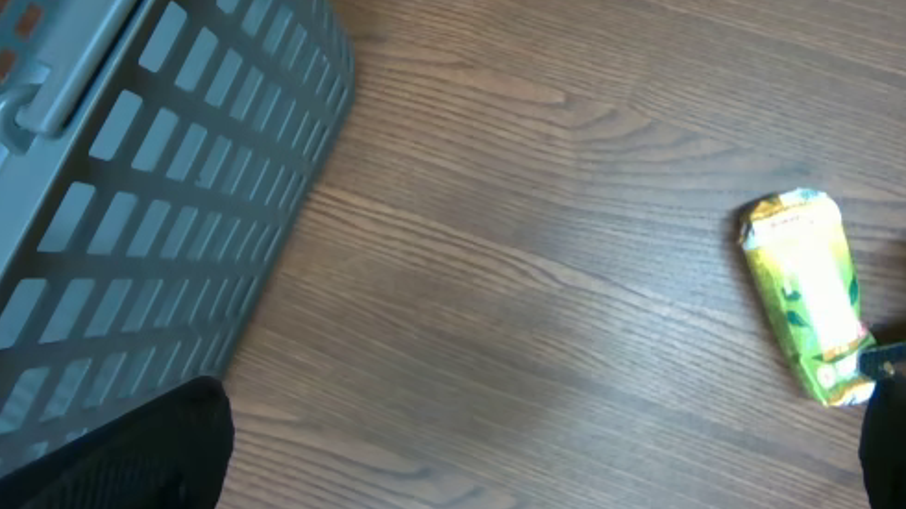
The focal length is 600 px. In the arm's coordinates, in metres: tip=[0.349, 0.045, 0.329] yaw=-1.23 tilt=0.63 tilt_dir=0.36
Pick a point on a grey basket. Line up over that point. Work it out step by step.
Grey basket: pixel (71, 178)
Spot straight below the gripper: (538, 331)
Gap right in the picture ≈ -0.151 m
Gap up in the picture ≈ 0.057 m
Picture right, in the arm's axes = (cos(yaw), sin(yaw)) = (cos(-1.23), sin(-1.23)) = (0.334, -0.942)
Picture up, in the arm's axes = (-sin(yaw), cos(yaw)) = (0.942, 0.334)
Move = gap right × picture right + gap up × picture up = -0.151 × (0.334, -0.942) + 0.057 × (0.942, 0.334) = (0.003, 0.161) m
New position = tip + move = (0.349, 0.045) + (0.003, 0.161) = (0.352, 0.206) m
Distance to move = √(0.003² + 0.161²) = 0.161 m
Already lined up (within 0.02 m)? 0.161 ≥ 0.02, so no
